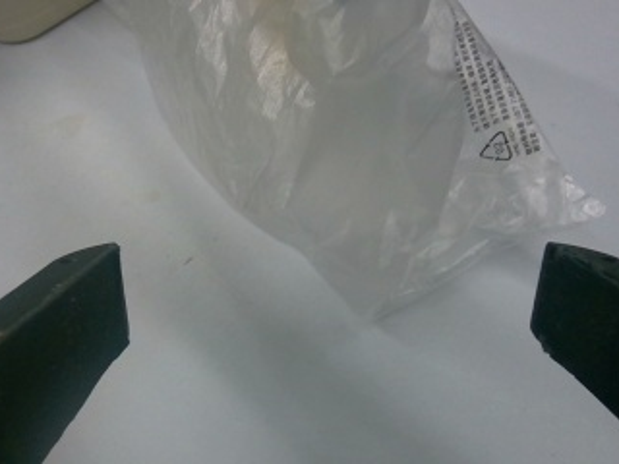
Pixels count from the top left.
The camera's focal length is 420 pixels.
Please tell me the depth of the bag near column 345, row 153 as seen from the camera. about 10.1 inches
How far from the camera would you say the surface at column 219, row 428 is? about 7.6 inches
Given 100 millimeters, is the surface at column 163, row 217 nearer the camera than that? no
